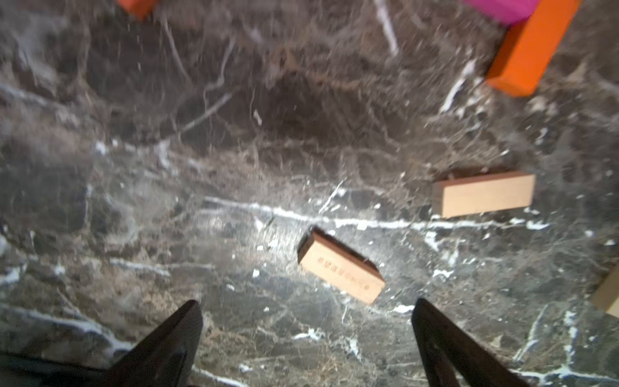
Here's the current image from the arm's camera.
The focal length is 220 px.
### Please say distance from gripper finger tip until the orange block at 534,38. Round it.
22 cm

### How far apart are the fingertips and the tan block at 499,191? Round it.
18 cm

